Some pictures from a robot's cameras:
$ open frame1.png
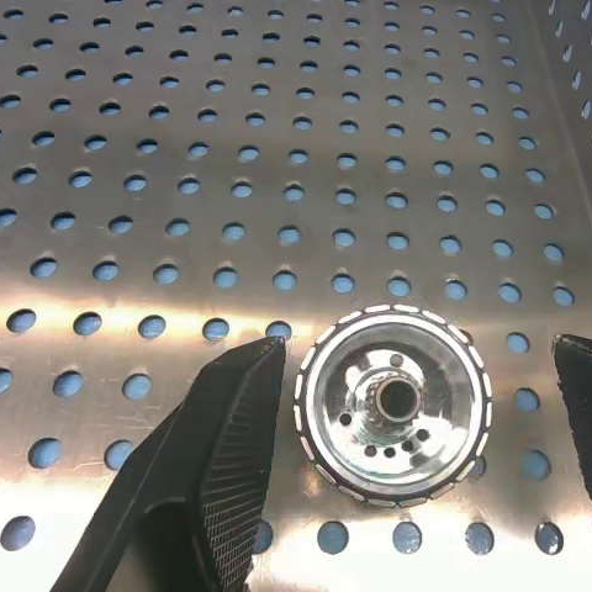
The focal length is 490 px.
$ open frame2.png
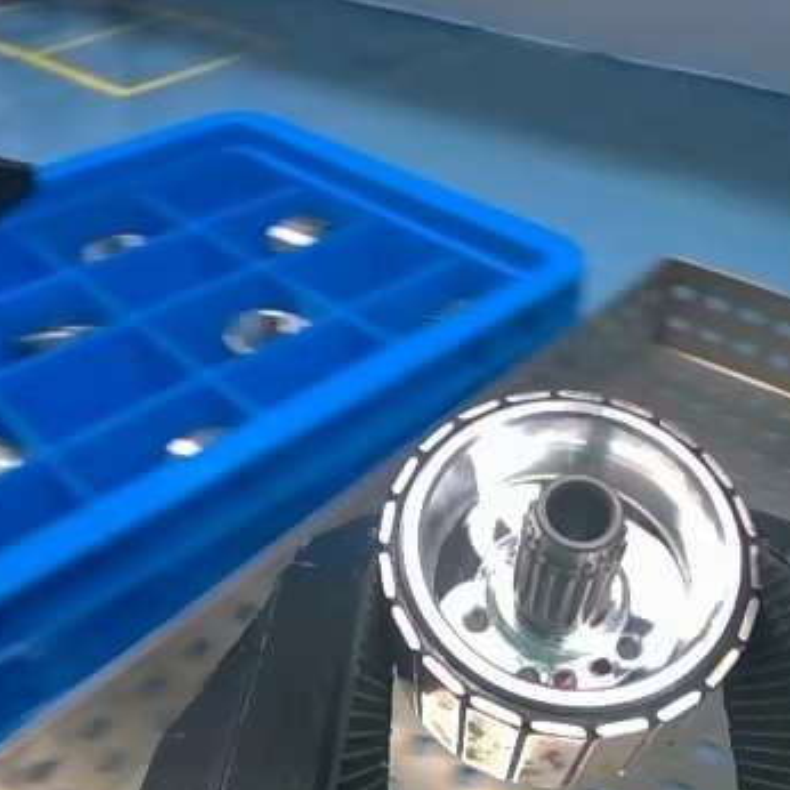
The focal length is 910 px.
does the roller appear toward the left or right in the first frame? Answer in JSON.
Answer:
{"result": "right"}
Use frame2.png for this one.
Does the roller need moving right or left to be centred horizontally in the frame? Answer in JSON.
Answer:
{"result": "left"}
